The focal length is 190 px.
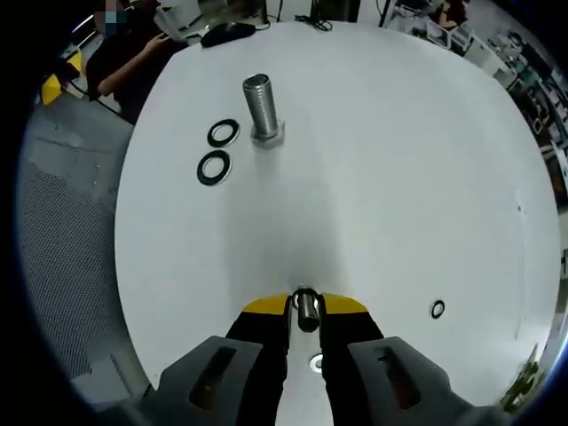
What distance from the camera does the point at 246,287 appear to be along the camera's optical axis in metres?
0.134

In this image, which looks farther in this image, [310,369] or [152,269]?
[152,269]

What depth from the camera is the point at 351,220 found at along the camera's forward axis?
145 millimetres

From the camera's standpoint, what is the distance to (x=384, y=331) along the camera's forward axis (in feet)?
0.400

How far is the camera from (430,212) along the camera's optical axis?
0.146 m

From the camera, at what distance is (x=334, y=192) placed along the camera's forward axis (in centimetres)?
15.2

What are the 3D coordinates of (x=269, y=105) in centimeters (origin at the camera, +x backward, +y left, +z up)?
(-11.9, 2.0, 7.7)

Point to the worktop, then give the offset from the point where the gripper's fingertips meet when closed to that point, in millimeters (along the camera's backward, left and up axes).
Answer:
[399, 177], offset (-26, -83, 87)

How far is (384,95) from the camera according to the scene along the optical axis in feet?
0.595

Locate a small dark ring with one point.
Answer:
(437, 309)

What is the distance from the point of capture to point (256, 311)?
0.083 m

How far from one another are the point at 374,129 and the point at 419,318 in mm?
188

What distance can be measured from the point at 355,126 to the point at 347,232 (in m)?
0.106

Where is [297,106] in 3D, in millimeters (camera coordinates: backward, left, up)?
(-175, 0, 111)

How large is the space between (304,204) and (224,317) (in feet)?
0.377

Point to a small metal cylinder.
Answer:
[307,311]

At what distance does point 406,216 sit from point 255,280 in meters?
0.137

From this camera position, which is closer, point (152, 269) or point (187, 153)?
point (152, 269)

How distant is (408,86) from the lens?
0.621 ft

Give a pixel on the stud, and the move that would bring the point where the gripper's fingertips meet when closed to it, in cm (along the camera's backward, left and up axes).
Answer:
(262,110), offset (0.6, 3.7, 12.9)

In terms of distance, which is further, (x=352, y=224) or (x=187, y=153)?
(x=187, y=153)
